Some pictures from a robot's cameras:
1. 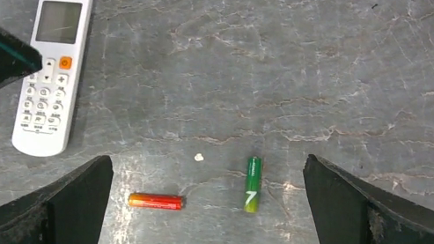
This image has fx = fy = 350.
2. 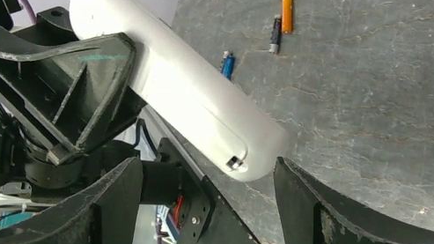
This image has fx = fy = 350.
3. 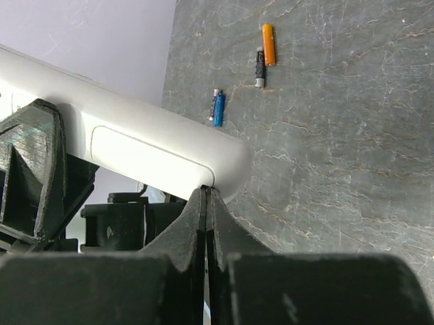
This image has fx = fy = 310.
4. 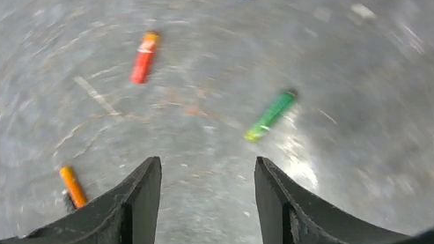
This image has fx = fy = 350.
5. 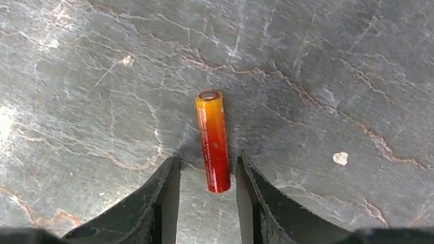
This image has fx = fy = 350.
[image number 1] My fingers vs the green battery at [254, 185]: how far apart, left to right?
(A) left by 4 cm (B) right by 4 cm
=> B
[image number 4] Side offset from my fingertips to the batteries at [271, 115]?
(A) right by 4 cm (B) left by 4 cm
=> A
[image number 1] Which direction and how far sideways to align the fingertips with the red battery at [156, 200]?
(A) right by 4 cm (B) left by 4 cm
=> B
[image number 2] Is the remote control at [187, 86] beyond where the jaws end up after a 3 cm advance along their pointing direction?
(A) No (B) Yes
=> B
